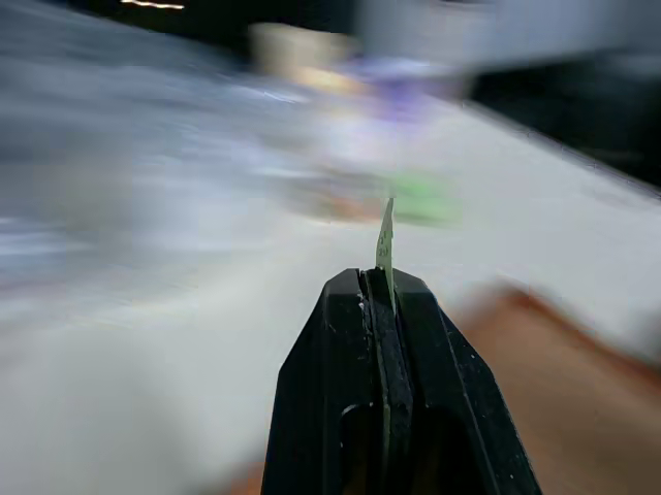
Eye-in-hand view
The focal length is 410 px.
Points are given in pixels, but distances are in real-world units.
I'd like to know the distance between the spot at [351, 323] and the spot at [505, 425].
The direct distance between the spot at [351, 323] and the spot at [505, 425] works out to 3cm.
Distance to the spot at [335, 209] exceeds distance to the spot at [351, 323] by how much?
Behind the spot at [351, 323], at a greater camera distance, sits the spot at [335, 209], by 33cm.
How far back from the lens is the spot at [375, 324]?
Along the camera's viewing axis, the spot at [375, 324] is 7cm out.
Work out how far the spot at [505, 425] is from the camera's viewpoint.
From where the picture was taken, the spot at [505, 425] is about 6cm away.
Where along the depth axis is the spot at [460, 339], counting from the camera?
The z-distance from the camera to the spot at [460, 339] is 7cm.
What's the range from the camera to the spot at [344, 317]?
The spot at [344, 317] has a depth from the camera of 7cm.
